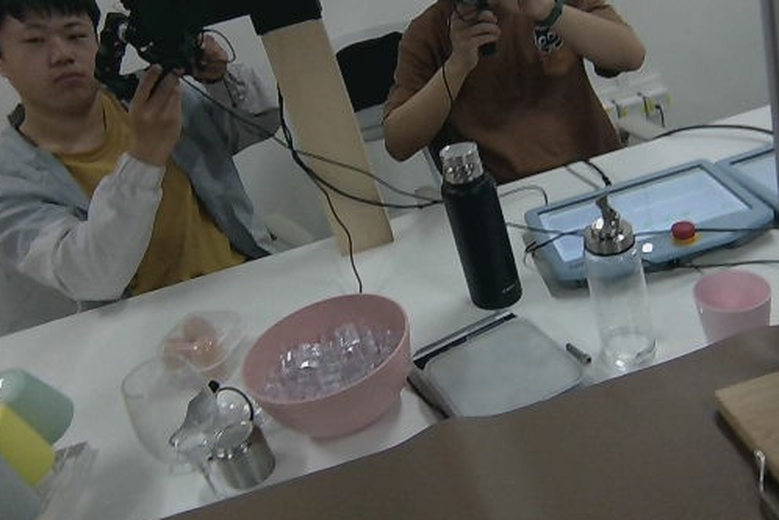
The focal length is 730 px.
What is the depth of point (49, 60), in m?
1.19
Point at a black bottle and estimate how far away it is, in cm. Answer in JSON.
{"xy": [474, 210], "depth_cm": 90.6}
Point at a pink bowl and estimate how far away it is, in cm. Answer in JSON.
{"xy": [344, 411], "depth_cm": 73.5}
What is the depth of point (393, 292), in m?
1.08
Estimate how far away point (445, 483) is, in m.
0.58
